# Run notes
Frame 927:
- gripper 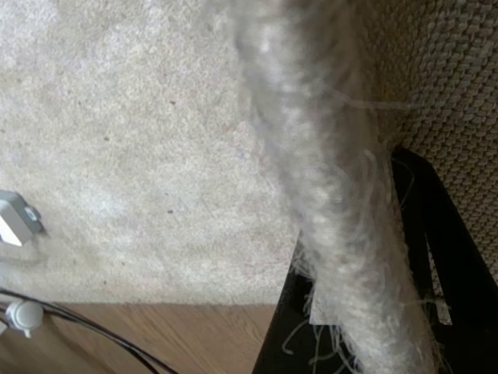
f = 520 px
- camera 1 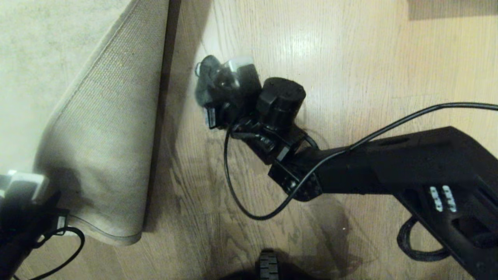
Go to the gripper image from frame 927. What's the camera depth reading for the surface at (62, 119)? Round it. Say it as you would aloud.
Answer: forty-six centimetres
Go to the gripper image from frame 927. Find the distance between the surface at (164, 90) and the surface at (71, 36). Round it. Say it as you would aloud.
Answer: seven centimetres
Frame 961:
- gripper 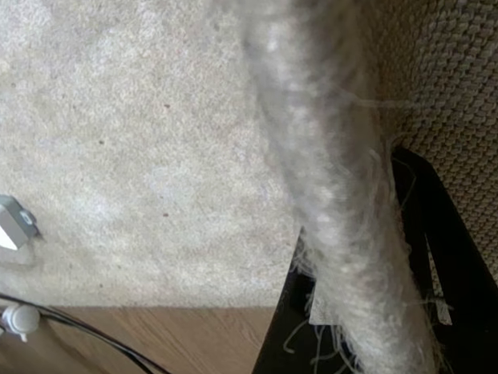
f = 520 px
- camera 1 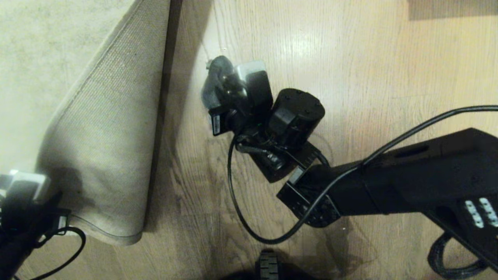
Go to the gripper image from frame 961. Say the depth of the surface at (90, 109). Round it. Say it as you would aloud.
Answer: forty-three centimetres
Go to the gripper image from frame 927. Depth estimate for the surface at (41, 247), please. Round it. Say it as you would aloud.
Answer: sixty-eight centimetres
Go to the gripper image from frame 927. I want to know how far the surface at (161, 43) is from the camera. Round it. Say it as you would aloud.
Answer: thirty-five centimetres
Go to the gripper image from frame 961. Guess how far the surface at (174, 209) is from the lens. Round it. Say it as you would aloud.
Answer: forty-seven centimetres
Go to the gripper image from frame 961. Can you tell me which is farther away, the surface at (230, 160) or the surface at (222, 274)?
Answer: the surface at (222, 274)
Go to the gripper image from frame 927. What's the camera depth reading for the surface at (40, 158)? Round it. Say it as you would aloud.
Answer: fifty-three centimetres
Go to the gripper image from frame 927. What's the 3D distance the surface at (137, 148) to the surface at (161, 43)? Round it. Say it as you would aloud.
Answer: twelve centimetres
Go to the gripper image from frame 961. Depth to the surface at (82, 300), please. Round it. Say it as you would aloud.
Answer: seventy-two centimetres
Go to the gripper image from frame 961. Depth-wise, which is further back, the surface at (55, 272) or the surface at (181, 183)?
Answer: the surface at (55, 272)
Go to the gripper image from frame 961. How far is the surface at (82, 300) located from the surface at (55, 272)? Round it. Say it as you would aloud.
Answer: five centimetres
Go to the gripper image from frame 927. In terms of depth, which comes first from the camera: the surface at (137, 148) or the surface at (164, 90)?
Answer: the surface at (164, 90)
